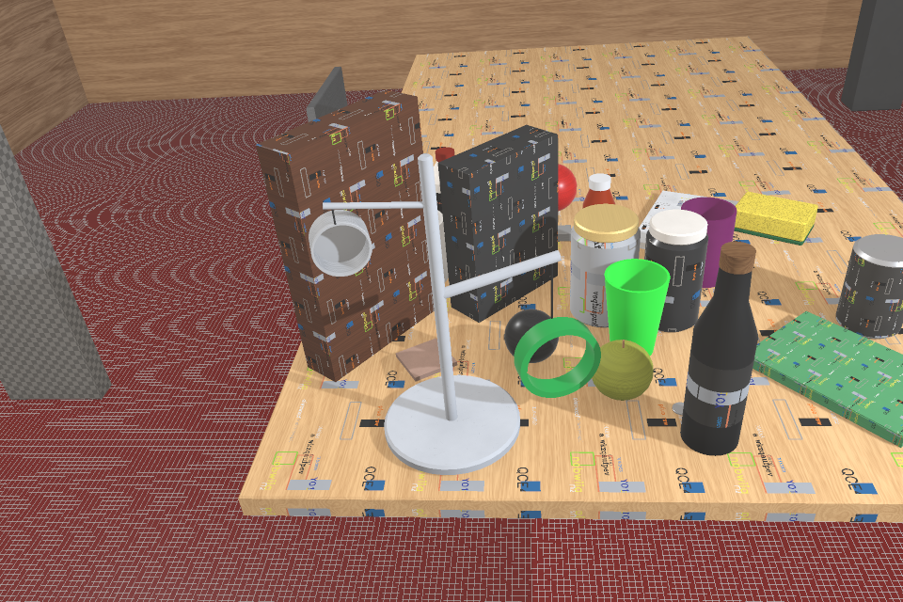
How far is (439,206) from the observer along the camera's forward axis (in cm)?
117.3

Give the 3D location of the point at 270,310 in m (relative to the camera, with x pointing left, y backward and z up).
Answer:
(0.630, -2.604, -0.034)

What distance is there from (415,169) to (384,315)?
189 millimetres

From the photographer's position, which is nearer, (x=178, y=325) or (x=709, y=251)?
(x=709, y=251)

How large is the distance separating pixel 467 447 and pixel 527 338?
0.13 meters

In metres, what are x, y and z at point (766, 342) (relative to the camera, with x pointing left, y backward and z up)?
(-0.381, -0.906, -0.051)

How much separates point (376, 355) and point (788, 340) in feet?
1.67

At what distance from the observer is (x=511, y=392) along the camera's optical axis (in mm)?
887

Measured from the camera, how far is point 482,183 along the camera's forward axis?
91.0 cm

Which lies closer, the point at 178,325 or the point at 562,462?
the point at 562,462

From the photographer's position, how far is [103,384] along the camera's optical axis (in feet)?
7.46

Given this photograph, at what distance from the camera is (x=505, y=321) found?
100.9 cm

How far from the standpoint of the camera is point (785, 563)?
5.313ft

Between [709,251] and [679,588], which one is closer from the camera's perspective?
[709,251]

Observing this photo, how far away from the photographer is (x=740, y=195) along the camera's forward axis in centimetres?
125.9

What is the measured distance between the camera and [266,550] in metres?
1.75

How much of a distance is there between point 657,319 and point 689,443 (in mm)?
160
